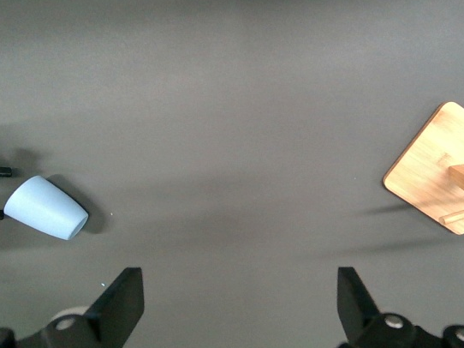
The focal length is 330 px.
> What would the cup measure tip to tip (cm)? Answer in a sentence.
The longest side of the cup is approximately 11.9 centimetres.
